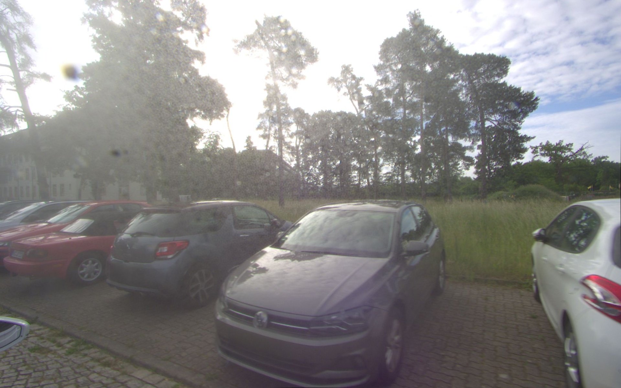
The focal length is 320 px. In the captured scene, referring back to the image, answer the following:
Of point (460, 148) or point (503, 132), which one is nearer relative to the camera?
point (503, 132)

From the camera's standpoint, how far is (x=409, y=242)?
125 inches

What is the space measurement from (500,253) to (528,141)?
4027 centimetres

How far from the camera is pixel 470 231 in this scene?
9039 millimetres

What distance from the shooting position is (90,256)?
225 inches

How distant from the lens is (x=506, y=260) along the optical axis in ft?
18.8

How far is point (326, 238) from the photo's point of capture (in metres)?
4.64

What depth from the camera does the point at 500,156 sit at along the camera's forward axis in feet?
129

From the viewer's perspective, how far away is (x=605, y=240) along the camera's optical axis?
2316 millimetres

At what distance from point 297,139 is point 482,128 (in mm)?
28964

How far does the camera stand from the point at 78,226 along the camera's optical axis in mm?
6586

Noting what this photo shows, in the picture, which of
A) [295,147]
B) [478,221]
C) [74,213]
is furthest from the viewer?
[295,147]

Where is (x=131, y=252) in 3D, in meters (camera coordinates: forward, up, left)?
(4.38, -0.69, 2.47)

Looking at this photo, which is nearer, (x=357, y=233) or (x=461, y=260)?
(x=357, y=233)

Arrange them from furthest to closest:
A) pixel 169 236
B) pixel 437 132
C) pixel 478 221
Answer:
pixel 437 132
pixel 478 221
pixel 169 236

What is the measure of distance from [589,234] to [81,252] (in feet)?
23.3

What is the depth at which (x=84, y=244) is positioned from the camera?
18.5 feet

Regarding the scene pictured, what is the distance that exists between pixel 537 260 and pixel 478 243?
2791mm

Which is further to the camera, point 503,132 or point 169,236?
point 503,132

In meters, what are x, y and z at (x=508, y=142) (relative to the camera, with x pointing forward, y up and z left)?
(39.14, 6.84, -24.42)

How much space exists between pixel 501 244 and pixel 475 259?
3.72 ft

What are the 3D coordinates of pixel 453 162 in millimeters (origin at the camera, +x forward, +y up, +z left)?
(51226, 5870, -23067)

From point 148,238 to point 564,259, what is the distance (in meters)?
4.70
